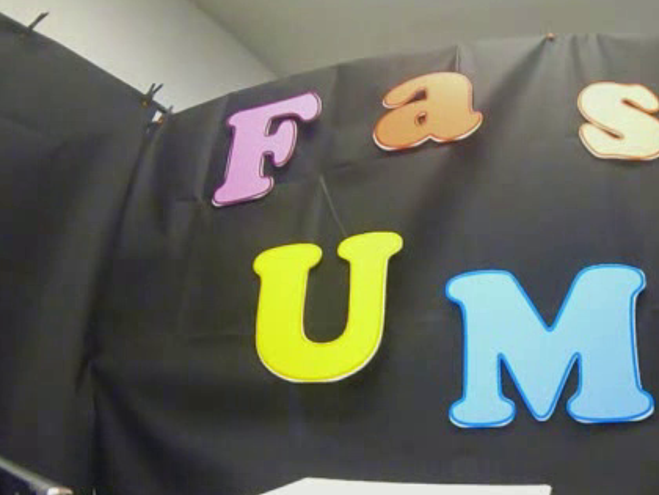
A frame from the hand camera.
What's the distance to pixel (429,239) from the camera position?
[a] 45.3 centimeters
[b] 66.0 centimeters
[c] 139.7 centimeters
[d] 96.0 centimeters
d
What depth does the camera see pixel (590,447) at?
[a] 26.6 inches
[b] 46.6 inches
a
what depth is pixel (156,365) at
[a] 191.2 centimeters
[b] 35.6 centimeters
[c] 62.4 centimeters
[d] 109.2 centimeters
d
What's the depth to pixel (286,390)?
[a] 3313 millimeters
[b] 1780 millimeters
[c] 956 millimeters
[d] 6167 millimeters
c
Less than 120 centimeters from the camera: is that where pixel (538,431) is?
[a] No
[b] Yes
b
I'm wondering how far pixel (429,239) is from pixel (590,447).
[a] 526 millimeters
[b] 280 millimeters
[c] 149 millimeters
a
